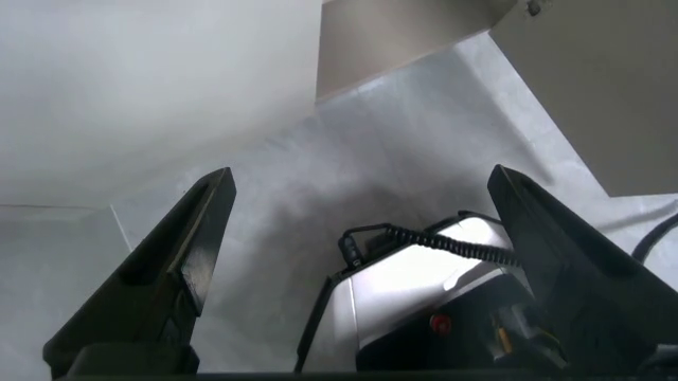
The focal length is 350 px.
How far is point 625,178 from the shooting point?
581 mm

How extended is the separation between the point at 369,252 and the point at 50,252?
1.482 feet

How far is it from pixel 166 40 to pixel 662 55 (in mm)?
560

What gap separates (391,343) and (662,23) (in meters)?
0.517

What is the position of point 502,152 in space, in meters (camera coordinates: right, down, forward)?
(0.359, -0.086, 0.753)

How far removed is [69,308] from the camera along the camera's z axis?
0.469m

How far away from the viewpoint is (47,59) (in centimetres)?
21.6

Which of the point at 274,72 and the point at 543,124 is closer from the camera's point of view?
the point at 274,72

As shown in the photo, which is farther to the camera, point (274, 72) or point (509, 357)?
point (509, 357)

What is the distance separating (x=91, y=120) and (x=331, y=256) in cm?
49.6

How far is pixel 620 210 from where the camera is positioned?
0.771 m

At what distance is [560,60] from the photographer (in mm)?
548

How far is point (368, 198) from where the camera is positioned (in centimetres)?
72.4

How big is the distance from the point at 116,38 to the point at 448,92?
659 millimetres

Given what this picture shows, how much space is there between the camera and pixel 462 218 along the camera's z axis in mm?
499

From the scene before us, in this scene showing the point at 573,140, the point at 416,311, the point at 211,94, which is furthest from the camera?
the point at 573,140

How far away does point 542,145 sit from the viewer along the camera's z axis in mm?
759

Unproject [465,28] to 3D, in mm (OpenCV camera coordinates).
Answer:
(220, -284, 596)

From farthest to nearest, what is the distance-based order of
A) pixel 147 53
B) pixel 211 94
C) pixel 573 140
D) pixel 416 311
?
pixel 573 140, pixel 416 311, pixel 211 94, pixel 147 53

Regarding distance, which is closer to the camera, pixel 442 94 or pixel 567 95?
pixel 567 95

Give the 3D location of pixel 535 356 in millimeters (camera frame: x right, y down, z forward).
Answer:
(277, 230, 481)

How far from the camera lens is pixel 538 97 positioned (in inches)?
25.21

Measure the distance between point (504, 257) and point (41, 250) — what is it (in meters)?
0.638
